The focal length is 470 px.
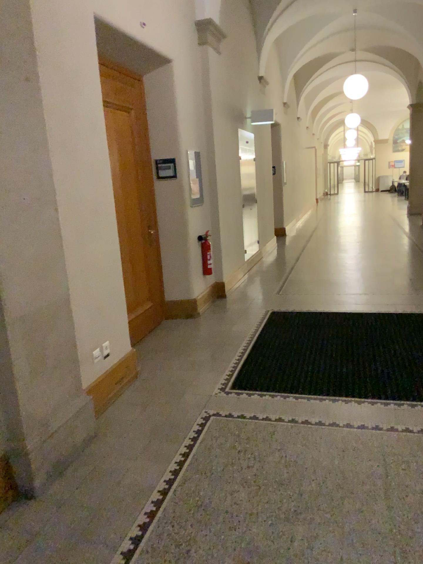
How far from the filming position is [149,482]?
2354 millimetres

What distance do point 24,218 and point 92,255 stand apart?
85 cm

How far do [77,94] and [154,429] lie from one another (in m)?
2.17

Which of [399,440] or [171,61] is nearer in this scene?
[399,440]

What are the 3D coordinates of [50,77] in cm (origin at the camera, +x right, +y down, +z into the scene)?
(-86, -107, 252)

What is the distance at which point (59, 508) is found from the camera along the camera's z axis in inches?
86.7

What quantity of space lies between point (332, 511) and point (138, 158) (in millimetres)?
3476

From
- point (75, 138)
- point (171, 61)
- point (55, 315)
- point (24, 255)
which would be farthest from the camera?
point (171, 61)

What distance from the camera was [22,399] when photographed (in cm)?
228

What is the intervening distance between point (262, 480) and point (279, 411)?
27.6 inches

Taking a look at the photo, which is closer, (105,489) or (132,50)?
(105,489)

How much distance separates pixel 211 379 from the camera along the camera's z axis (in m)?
3.53

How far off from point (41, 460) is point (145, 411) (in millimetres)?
856

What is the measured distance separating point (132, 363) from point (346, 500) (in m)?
2.02

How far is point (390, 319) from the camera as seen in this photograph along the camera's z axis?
4582mm

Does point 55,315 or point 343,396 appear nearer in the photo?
point 55,315

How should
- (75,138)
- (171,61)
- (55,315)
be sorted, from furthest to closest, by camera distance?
(171,61), (75,138), (55,315)

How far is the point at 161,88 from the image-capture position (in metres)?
4.71

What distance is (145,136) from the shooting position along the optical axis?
15.5 ft

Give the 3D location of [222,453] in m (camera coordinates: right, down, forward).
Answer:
(0.07, 0.97, 2.55)

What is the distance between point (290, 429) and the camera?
276 cm

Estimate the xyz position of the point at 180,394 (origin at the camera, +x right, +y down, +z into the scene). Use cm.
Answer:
(-21, 85, 333)

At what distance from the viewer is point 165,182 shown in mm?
4953
